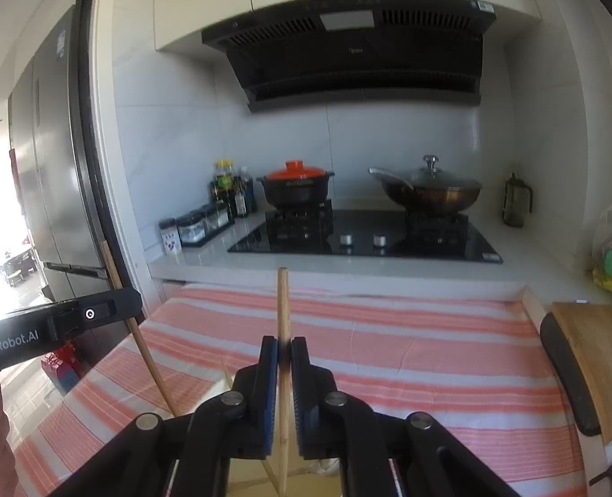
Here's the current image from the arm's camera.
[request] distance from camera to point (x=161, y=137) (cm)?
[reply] 78.2 centimeters.
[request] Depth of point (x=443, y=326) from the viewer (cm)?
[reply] 46.8 centimeters.
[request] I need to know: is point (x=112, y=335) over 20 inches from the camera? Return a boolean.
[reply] True
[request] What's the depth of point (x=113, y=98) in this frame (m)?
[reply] 0.557 meters.
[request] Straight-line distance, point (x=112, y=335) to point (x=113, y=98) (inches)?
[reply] 36.6 inches.
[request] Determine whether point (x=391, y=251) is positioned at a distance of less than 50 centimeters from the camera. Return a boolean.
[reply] False
